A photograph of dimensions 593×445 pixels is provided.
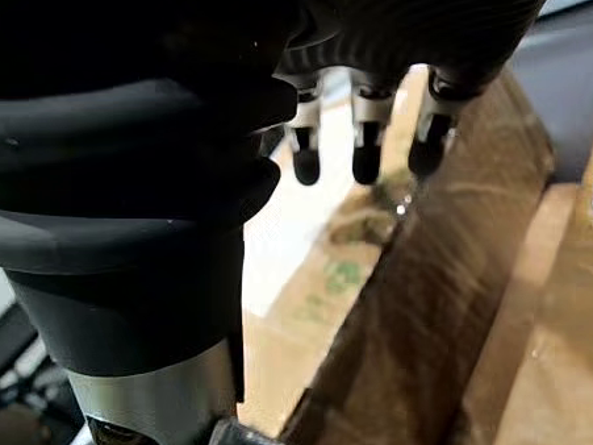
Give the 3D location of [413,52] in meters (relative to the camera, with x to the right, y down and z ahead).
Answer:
(0.028, -0.040, 0.094)

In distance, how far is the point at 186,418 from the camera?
7.4 cm

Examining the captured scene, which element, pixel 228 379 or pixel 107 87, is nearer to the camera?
pixel 107 87

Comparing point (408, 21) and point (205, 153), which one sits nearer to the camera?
point (205, 153)

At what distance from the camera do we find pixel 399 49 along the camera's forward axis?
0.092m

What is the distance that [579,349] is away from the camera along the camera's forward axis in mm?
123

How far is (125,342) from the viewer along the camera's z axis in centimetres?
6.4

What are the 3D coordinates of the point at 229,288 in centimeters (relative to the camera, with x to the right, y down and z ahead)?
(-1.2, 1.2, 7.0)

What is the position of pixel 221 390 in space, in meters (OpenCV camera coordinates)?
(-0.015, 0.033, 0.077)

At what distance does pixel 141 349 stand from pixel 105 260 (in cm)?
1.9

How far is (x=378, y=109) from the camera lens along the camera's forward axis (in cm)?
14.3

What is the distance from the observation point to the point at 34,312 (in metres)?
0.065

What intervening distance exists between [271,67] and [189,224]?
0.095ft

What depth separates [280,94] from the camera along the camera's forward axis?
0.068 meters

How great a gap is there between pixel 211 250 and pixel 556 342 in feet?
0.417

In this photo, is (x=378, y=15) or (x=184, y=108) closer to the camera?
(x=184, y=108)

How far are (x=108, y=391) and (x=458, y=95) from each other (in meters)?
0.128

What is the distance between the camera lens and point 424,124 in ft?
0.487

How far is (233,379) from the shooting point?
0.080m
